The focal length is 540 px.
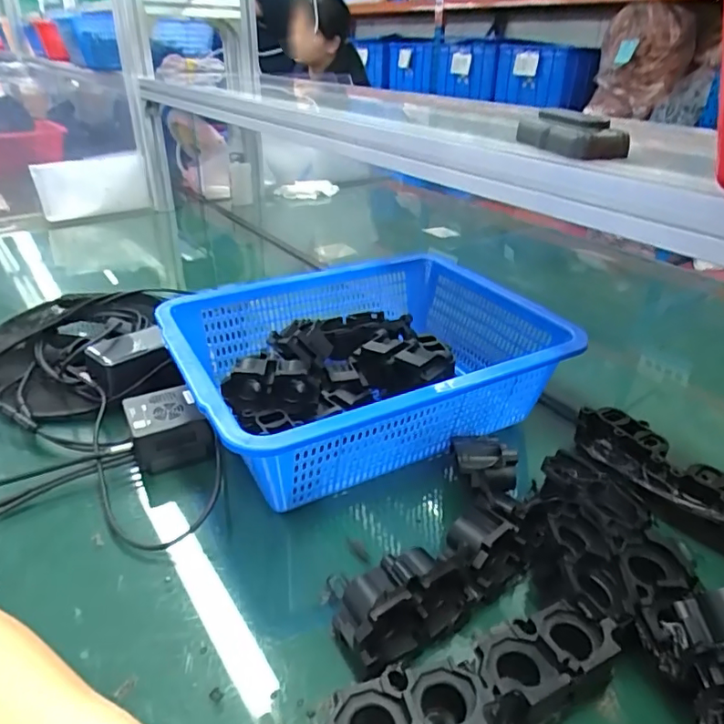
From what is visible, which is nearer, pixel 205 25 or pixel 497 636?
pixel 497 636

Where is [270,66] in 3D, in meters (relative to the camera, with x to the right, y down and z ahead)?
(-0.292, -0.944, 1.735)

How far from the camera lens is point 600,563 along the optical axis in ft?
1.346

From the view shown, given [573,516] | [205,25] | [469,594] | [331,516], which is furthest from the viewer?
[205,25]

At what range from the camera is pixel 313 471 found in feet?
1.586

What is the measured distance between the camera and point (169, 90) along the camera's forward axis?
3.861 feet

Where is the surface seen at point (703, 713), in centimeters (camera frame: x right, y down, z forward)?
(21.1, 21.7, 33.6)

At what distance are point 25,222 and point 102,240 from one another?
0.190m

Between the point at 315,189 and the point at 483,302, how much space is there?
3.545ft

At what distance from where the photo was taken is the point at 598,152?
43.3 cm

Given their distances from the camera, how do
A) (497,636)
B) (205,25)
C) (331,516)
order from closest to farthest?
1. (497,636)
2. (331,516)
3. (205,25)

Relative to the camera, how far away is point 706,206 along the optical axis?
350mm

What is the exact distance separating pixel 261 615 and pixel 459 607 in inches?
8.82

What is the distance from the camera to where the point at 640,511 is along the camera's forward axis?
456mm

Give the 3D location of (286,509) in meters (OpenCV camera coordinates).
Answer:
(-0.069, 0.136, 0.500)

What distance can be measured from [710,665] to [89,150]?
211.5 centimetres

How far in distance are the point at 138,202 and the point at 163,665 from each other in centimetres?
145.6

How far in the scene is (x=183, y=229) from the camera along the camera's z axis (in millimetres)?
1954

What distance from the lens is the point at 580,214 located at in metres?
0.431

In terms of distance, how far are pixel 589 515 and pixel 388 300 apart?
41.6cm

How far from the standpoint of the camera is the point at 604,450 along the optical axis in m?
0.559

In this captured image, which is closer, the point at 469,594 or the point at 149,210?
the point at 469,594

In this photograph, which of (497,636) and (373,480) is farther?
(373,480)
